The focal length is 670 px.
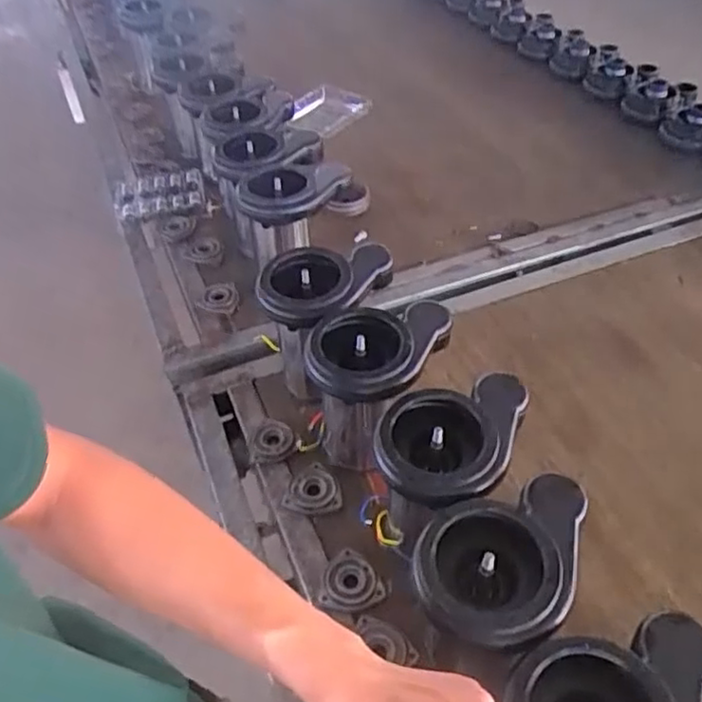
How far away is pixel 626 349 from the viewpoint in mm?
966

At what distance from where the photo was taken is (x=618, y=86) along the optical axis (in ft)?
5.05

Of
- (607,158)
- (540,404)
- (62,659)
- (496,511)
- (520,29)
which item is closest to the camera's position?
(62,659)

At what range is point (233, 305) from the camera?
41.51 inches

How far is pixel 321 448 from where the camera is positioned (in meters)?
0.83

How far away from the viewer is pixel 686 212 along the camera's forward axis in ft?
3.93

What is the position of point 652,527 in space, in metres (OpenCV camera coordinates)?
(0.344, 0.202, 0.760)

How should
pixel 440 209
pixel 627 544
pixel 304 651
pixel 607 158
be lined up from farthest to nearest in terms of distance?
1. pixel 607 158
2. pixel 440 209
3. pixel 627 544
4. pixel 304 651

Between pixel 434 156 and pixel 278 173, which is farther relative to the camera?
pixel 434 156

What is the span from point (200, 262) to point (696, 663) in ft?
3.00

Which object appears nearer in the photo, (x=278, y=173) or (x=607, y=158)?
(x=278, y=173)

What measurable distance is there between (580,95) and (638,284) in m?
0.75

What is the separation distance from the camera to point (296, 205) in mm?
917

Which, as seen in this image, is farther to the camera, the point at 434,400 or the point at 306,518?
the point at 306,518

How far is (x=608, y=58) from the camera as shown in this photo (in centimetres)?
157.0

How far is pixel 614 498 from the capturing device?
794 millimetres

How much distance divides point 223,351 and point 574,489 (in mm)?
581

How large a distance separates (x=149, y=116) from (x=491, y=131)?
77.9 cm

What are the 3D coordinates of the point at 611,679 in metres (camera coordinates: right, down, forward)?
(0.192, 0.242, 0.491)

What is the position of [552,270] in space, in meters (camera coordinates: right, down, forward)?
(0.330, -0.131, 1.090)

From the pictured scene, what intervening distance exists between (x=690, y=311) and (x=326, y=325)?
607 mm

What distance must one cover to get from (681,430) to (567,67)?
111.6cm

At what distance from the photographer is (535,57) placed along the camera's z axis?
1741 millimetres
